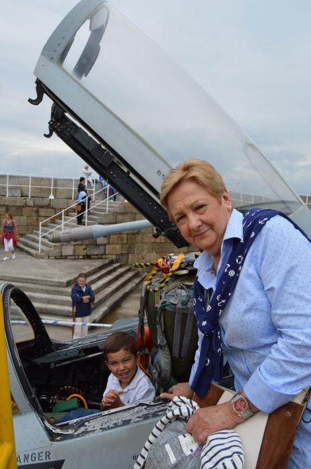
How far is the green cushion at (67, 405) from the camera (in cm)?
259.6
